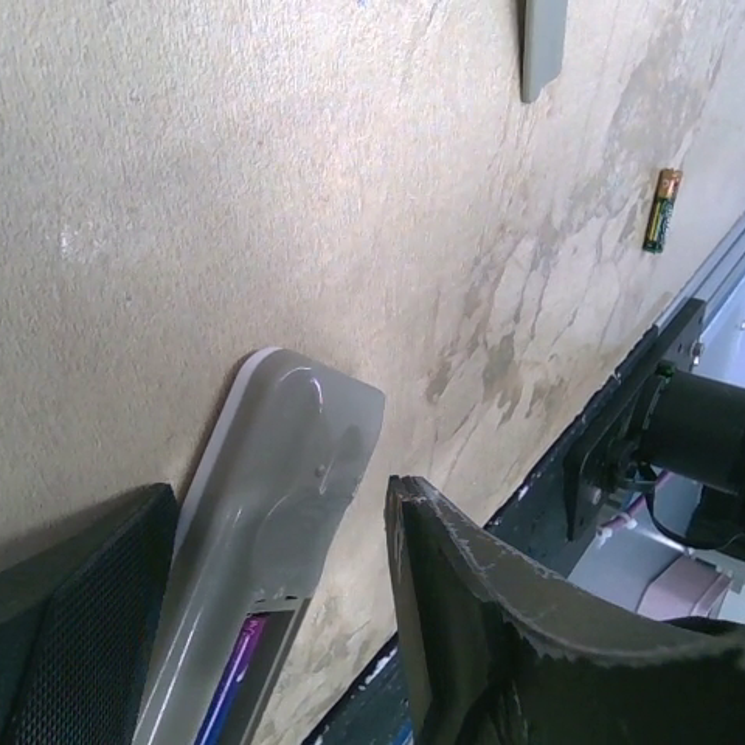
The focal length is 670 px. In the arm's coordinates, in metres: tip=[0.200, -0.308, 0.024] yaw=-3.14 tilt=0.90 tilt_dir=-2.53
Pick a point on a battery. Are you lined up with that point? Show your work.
Battery: pixel (671, 177)
Where the gripper would land, going straight down: (270, 479)
Gap right in the image ≈ 0.295 m
Gap up in the image ≈ 0.050 m
Image right, in the arm's axes = (cos(yaw), sin(yaw)) = (cos(-3.14), sin(-3.14)) = (-1.000, -0.002)
Image up, in the arm's axes = (-sin(yaw), cos(yaw)) = (0.002, -1.000)
Move = gap right · image right + gap up · image up = 0.295 · (-1.000, -0.002) + 0.050 · (0.002, -1.000) = (-0.295, -0.051) m
Target = tip + move = (0.200, -0.308) + (-0.295, -0.051) = (-0.095, -0.359) m
Length of the move = √((-0.295)² + (-0.051)²) = 0.299 m
Lined up (within 0.02 m)? 0.299 ≥ 0.02, so no
